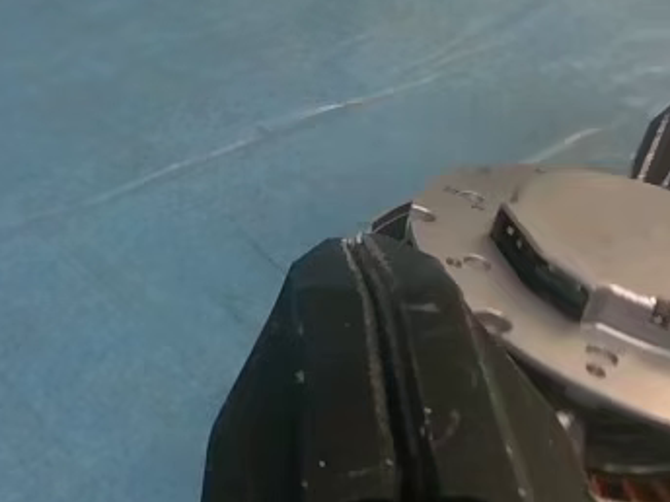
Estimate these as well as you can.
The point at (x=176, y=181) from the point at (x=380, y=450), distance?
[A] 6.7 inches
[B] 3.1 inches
A

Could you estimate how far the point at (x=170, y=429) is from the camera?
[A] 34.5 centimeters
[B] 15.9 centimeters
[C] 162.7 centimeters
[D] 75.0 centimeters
B

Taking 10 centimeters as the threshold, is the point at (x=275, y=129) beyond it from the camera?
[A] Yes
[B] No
A

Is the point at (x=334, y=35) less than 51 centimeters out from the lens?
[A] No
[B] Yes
B

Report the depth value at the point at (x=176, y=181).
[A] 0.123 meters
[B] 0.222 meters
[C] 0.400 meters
B

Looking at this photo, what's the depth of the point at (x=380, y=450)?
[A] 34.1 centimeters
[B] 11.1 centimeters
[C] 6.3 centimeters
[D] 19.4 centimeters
C

